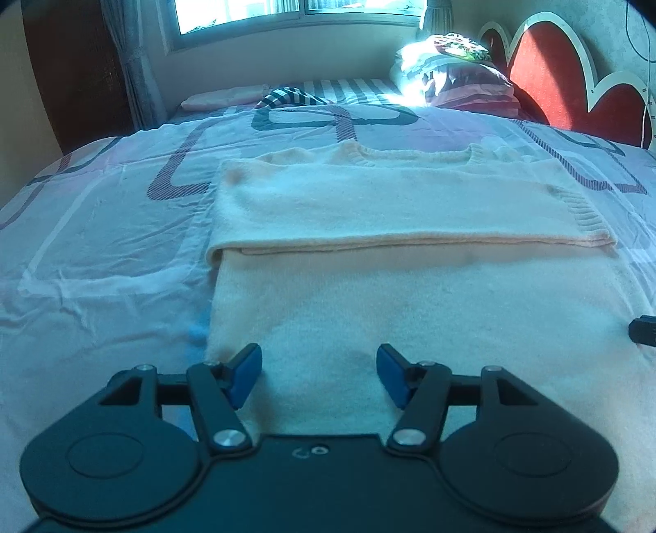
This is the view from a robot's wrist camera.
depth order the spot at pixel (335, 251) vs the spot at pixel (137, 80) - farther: The spot at pixel (137, 80)
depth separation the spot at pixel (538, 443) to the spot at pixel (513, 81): 112 cm
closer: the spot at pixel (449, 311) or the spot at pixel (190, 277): The spot at pixel (449, 311)
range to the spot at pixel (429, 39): 122 cm
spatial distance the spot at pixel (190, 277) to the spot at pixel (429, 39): 179 cm
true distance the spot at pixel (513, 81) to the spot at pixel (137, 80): 222 cm
